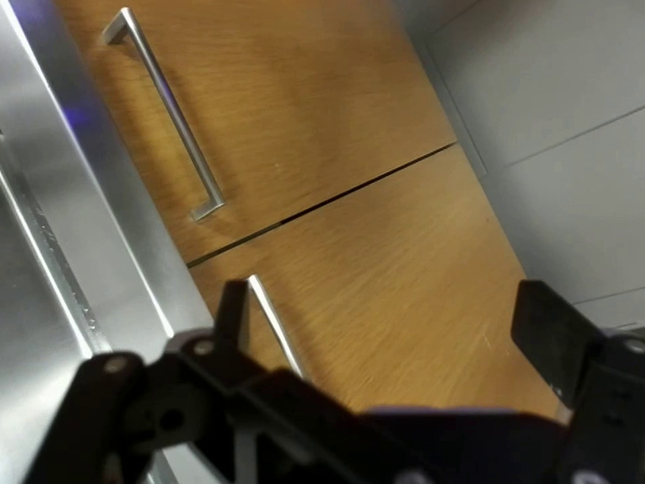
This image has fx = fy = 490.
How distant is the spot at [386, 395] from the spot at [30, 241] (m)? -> About 0.764 m, straight-line.
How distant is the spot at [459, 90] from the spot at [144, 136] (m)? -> About 0.727 m, straight-line.
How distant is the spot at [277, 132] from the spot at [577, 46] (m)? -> About 0.597 m, straight-line.
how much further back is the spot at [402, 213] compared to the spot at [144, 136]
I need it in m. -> 0.301 m behind.
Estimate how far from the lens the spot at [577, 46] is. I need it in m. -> It's about 0.841 m away.
